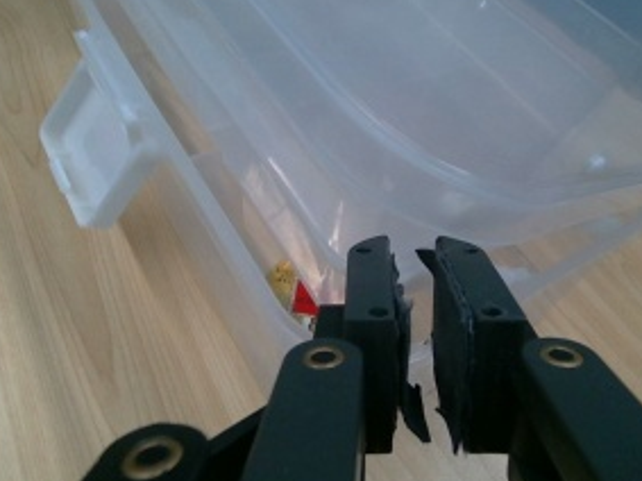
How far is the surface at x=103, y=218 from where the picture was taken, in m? From the viewpoint of this photo, the surface at x=103, y=218 is 0.214 metres away.
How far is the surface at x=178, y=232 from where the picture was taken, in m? From the viewpoint of this photo, the surface at x=178, y=232 is 0.281 metres away.
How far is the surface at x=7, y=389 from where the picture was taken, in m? From the viewpoint of this photo, the surface at x=7, y=389 is 0.224 metres away.
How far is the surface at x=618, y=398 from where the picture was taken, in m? From the viewpoint of this photo, the surface at x=618, y=398 is 0.057 metres away.
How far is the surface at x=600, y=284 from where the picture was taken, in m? From the viewpoint of this photo, the surface at x=600, y=284 is 0.289 metres away.
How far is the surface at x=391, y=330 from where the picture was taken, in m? From the viewpoint of this photo, the surface at x=391, y=330 is 0.079 metres away.
